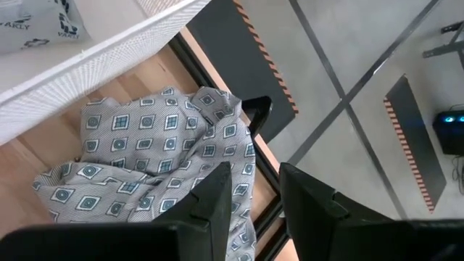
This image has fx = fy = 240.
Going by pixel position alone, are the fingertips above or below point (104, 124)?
below
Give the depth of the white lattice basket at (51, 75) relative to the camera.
approximately 12.3 cm
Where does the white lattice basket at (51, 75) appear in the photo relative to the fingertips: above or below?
above
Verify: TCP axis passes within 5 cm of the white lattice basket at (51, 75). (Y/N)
N
